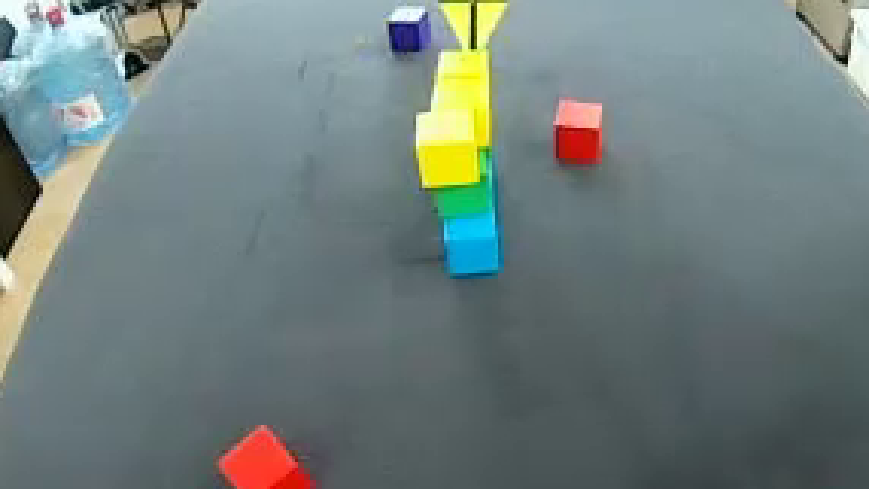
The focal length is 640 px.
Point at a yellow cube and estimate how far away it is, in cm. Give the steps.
Position in the image: (442, 135)
Endpoints: (442, 111), (452, 187)
Span in the image = √((452 - 442)² + (187 - 111)²) = 77 px
Real span ≈ 4.2 cm
Depth = focal length · real span / span in the image = 640 · 4.2 / 77 = 34.9 cm
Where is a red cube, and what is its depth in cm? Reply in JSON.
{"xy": [259, 469], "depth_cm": 27.6}
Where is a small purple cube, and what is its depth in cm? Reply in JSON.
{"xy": [408, 22], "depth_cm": 53.5}
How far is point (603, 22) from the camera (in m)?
0.58
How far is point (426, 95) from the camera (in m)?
0.51
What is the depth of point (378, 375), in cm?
33.8
